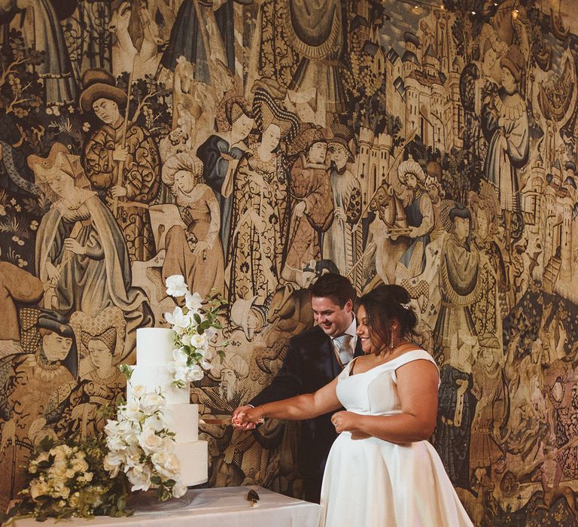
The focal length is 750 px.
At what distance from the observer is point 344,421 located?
4098 millimetres

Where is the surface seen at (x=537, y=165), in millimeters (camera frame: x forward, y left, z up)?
(6848, -2278, 900)

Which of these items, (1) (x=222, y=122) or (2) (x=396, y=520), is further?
(1) (x=222, y=122)

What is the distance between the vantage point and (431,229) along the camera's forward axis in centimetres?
618

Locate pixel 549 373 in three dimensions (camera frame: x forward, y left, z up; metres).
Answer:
(6.64, -2.31, -0.97)

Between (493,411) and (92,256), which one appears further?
(493,411)

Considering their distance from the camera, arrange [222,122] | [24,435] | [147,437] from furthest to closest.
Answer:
[222,122], [24,435], [147,437]

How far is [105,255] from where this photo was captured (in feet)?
15.8

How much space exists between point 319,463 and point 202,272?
153cm

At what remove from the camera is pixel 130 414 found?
3.79 metres

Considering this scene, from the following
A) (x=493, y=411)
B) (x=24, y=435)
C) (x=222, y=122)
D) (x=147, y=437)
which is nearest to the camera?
(x=147, y=437)

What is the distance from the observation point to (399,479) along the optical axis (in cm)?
419

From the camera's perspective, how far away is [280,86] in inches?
220

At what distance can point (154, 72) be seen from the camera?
5.11 m

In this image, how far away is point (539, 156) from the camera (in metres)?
6.88

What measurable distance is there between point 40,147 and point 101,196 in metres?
0.48

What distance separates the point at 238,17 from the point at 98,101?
4.20 ft

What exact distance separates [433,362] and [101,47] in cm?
295

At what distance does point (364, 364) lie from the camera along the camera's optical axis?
450 centimetres

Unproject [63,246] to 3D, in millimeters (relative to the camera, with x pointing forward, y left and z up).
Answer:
(4695, 1416, 106)

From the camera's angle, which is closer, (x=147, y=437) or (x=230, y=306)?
(x=147, y=437)

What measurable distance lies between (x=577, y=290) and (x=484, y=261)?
1.17 meters

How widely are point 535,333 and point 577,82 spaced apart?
2.48 metres
